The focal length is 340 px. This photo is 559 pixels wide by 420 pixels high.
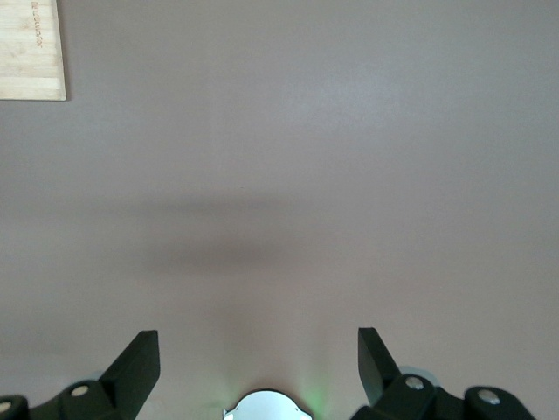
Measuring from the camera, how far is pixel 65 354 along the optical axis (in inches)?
28.00

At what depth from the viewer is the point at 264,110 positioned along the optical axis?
0.592 m

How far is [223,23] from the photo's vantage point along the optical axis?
56.6 cm

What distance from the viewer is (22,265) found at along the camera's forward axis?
2.208 feet

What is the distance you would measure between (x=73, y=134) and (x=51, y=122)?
0.046 metres

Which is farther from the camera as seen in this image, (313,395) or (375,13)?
(313,395)

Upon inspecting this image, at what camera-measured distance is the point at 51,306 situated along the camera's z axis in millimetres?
689

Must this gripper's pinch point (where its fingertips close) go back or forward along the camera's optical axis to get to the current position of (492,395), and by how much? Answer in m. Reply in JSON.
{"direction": "back", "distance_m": 0.069}

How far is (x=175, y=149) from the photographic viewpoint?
61.3 cm

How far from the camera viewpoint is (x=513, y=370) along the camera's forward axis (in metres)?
0.670

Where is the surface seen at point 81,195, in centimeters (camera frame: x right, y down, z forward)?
(-38.1, -3.0, 63.9)

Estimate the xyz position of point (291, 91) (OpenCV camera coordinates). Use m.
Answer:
(0.017, -0.207, 0.584)

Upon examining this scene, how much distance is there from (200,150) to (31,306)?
487 millimetres

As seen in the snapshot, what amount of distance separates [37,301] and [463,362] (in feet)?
2.873

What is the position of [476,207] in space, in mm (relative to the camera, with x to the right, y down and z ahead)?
(353, -6, 609)

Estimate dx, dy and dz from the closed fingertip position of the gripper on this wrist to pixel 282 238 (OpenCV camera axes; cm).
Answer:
(1.2, -0.9, 47.4)

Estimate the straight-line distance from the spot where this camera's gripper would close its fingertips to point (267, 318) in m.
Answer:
0.531

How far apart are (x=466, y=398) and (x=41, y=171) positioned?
2.458 feet

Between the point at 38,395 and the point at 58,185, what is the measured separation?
0.475m

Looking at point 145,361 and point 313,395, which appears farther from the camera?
point 313,395

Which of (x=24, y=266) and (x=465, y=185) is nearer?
(x=465, y=185)

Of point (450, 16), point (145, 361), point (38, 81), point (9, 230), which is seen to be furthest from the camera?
point (9, 230)

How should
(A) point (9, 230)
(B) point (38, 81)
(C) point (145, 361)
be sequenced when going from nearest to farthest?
(C) point (145, 361) → (B) point (38, 81) → (A) point (9, 230)

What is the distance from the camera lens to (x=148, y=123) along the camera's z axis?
0.606m

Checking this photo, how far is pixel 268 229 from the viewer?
63.5cm

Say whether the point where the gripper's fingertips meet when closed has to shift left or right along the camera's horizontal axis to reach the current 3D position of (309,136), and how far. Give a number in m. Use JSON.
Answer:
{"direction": "right", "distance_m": 0.060}

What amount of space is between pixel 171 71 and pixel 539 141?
65.0 cm
